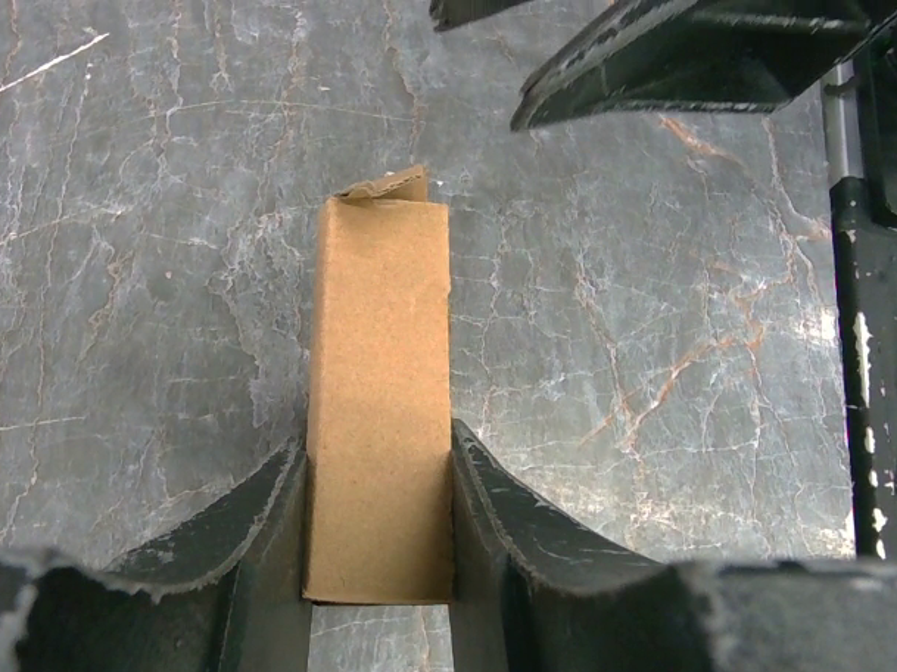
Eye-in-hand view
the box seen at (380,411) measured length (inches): 3.3
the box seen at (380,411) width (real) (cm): 2.7
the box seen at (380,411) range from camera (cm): 12.0
